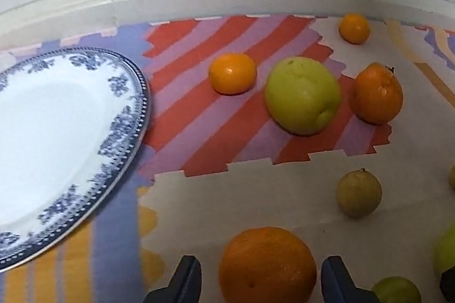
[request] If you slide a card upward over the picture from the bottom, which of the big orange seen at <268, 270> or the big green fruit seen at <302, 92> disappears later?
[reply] the big green fruit
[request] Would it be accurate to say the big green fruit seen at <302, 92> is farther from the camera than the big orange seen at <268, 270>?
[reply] yes
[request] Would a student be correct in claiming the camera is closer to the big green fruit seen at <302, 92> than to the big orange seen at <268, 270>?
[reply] no
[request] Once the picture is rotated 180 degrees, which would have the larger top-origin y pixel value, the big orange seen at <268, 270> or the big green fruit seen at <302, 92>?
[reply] the big green fruit
